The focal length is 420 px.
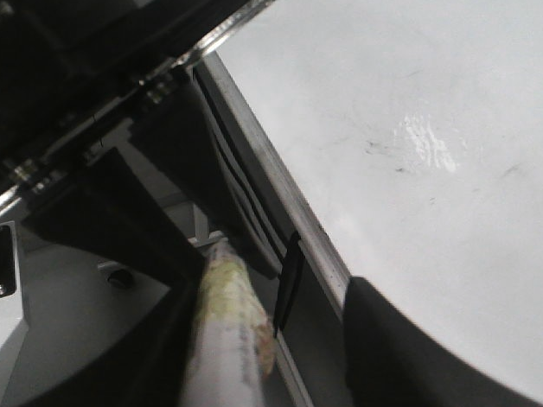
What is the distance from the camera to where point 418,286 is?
0.890 feet

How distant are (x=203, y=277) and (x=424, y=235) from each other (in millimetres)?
195

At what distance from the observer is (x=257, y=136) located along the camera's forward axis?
0.400 m

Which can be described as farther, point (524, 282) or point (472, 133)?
point (472, 133)

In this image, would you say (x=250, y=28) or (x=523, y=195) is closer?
(x=523, y=195)

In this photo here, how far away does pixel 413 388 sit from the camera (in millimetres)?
69

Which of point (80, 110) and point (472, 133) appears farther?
point (472, 133)

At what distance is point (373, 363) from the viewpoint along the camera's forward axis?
9.1cm

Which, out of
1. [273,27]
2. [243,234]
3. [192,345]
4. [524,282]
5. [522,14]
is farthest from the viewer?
[273,27]

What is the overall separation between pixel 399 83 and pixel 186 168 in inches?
9.30

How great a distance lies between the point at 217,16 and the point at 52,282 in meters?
1.272

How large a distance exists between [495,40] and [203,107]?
233 mm

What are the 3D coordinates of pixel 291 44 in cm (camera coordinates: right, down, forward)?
(1.9, -14.9, 39.5)

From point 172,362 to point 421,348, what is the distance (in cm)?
5.0

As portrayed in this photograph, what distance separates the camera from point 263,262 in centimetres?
14.8

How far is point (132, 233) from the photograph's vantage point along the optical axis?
124 mm

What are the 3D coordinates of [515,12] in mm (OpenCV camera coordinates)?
(151, -118, 261)

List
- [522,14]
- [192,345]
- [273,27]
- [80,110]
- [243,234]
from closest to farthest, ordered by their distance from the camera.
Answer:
[192,345] → [80,110] → [243,234] → [522,14] → [273,27]

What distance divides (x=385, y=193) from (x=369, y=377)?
0.714 feet

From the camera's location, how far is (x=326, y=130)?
34.7cm

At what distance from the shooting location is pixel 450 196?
0.268 meters

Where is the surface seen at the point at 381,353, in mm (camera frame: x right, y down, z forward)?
(22, 30, 86)

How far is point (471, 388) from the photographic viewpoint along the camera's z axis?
66mm
